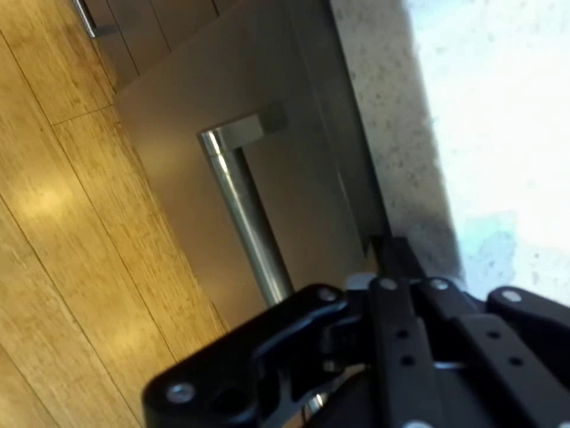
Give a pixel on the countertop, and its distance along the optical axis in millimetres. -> <504, 149>, 142 mm
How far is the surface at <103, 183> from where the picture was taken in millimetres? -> 941
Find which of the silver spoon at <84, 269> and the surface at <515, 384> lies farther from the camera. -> Can't see any silver spoon
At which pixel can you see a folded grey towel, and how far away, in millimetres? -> Not in the image
